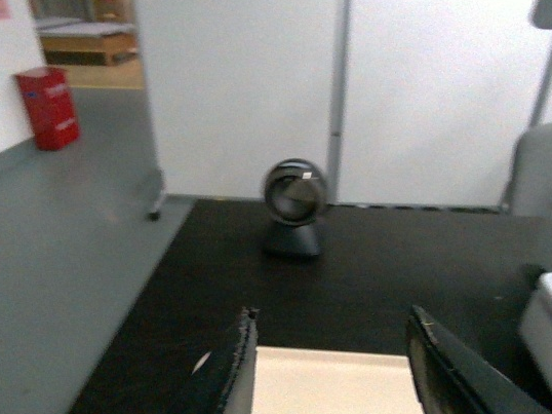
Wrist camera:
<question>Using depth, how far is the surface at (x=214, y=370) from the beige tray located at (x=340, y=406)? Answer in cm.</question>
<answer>They're about 34.6 centimetres apart.</answer>
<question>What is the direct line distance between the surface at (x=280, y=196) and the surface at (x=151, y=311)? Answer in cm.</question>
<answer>About 22.4 centimetres apart.</answer>
